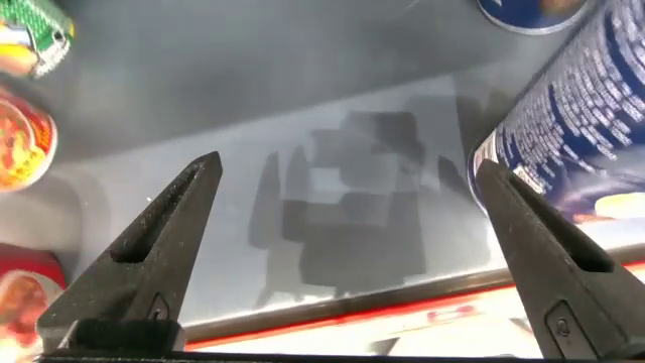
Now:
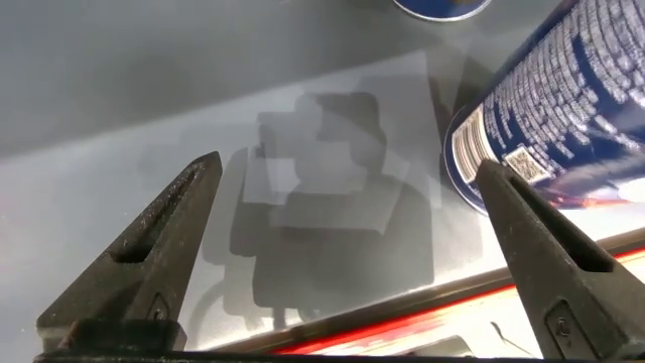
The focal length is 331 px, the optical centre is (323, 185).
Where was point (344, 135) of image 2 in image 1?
[382, 149]
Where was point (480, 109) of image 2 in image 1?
[494, 133]
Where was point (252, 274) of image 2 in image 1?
[299, 257]
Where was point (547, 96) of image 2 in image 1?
[534, 127]
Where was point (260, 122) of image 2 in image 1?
[310, 136]
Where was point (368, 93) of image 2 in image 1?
[409, 112]
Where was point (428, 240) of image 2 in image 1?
[447, 241]
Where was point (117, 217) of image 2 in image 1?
hidden
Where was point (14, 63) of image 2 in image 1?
[129, 79]
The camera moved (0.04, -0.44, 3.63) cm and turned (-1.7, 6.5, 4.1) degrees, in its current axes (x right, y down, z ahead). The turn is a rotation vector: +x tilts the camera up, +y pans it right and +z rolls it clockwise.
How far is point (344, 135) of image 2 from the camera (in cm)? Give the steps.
Same point in image 1: (382, 149)
Lens distortion: small
With the camera's turn undone = (382, 149) rotated by (1.7, -6.5, -4.1) degrees = (341, 137)
Parallax in x = 341 - 344 = -3 px, too small to triangulate
Depth: about 17.0 cm
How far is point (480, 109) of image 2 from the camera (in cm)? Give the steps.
Same point in image 1: (494, 133)
Lens distortion: small
With the camera's turn undone = (494, 133) rotated by (1.7, -6.5, -4.1) degrees = (445, 115)
Parallax in x = 445 - 480 = -35 px
Pixels from centre = 445 - 323 = 122 px
Depth = (focal length * move right - pixels from centre * move ahead) / parallax = (331 * 0.04 - 122 * 3.63) / (-35) = (13.24 - 442.86) / (-35) = -429.62 / (-35) = 12.3 cm
